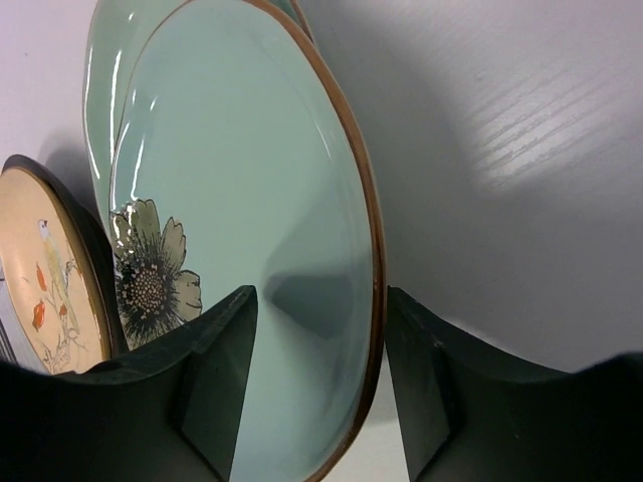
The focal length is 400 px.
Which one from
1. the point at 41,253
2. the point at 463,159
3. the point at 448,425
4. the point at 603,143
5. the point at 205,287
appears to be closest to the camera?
the point at 448,425

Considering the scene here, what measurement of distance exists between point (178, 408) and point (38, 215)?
1.111ft

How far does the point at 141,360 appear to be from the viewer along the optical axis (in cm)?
7.8

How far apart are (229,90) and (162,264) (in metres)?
0.106

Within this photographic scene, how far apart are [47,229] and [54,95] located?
109 mm

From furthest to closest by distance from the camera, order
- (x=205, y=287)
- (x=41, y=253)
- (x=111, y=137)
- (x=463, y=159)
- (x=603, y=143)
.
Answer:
(x=41, y=253)
(x=111, y=137)
(x=205, y=287)
(x=463, y=159)
(x=603, y=143)

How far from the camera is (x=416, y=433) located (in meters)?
0.100

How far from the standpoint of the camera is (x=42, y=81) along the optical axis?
0.321 meters

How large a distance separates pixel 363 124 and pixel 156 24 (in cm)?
11.4

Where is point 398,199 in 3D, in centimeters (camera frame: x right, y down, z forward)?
(2.9, -1.5, 14.4)

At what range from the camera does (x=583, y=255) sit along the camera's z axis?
0.112m

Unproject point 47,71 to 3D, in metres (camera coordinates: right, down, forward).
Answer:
(-0.215, -0.134, 0.311)

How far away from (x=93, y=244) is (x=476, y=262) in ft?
0.794

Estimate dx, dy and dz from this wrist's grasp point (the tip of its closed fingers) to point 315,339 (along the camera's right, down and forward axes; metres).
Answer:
(-0.001, 0.019, 0.007)

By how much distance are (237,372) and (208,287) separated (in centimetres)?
8.6

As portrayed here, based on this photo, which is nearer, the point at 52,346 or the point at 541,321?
the point at 541,321

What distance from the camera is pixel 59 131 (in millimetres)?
320

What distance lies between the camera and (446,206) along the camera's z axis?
13.4cm

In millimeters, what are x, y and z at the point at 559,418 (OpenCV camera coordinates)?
(28, 21, 46)

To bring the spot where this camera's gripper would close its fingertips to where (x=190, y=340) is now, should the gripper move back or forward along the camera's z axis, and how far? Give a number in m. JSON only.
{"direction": "back", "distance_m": 0.058}

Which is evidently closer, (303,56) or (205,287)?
(303,56)

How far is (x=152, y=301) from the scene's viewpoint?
0.732 ft

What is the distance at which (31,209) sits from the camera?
1.098ft

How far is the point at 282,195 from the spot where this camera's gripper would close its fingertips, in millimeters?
41

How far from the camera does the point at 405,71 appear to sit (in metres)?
0.133

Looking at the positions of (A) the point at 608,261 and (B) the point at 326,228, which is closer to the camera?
(A) the point at 608,261

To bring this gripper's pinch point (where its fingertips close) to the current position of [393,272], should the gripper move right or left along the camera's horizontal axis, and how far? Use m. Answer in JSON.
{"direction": "right", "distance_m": 0.029}
